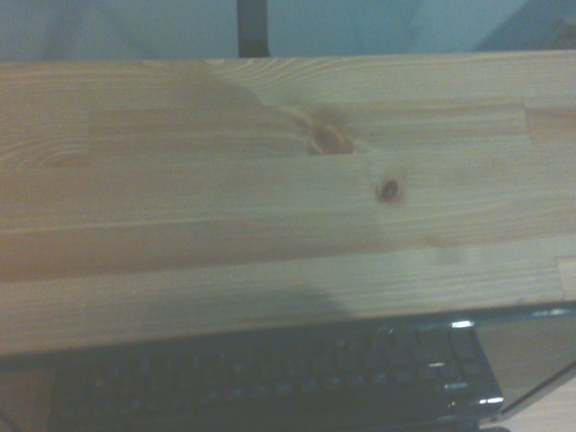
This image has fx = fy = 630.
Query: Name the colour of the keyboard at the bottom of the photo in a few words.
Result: Black
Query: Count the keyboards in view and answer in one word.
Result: One
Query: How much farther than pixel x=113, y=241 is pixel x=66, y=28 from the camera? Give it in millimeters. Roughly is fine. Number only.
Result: 471
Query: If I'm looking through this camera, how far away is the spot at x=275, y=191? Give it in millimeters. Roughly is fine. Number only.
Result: 473
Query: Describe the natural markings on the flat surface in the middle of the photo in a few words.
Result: Wood grain with dark knots
